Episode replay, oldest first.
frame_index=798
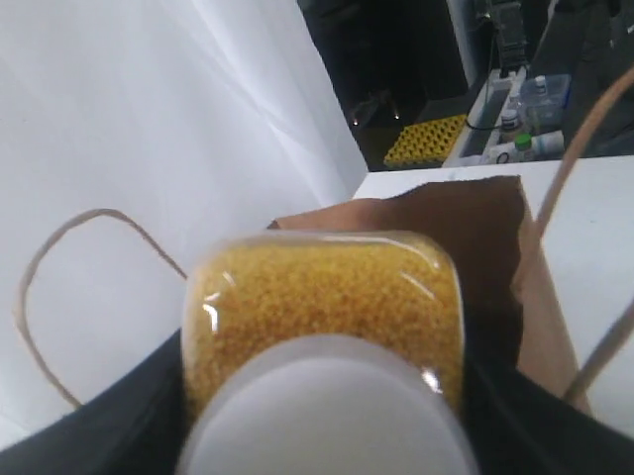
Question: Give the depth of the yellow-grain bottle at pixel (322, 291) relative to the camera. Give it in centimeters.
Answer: Around 8.8 cm.

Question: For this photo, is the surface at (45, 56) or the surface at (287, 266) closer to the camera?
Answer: The surface at (287, 266).

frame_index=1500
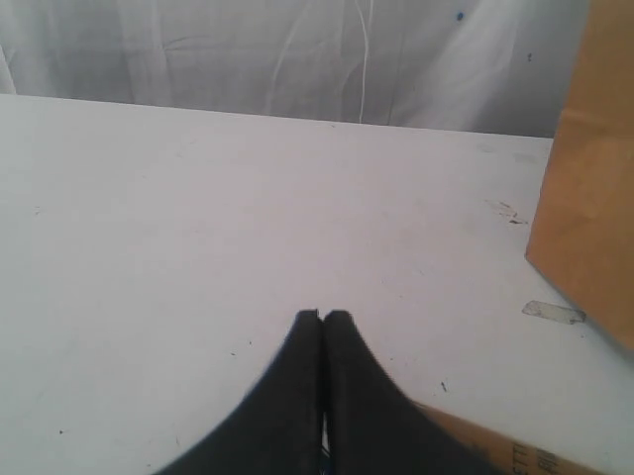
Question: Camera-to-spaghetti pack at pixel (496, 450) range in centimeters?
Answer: Around 26.1 cm.

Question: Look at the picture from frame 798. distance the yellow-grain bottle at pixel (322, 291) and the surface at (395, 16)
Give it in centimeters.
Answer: Around 223.6 cm.

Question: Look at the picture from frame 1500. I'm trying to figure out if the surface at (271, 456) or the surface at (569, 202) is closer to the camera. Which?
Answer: The surface at (271, 456).

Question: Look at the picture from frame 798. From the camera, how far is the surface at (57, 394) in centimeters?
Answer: Around 49.2 cm.

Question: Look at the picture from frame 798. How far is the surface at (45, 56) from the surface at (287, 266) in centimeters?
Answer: Around 49.2 cm.

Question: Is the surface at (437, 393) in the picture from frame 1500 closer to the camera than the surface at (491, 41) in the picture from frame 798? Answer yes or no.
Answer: Yes.

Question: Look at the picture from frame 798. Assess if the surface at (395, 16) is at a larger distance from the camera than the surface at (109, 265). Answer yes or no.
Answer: Yes.

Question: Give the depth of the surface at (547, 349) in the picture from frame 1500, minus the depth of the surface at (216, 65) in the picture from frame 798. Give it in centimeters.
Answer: -25.9 cm.

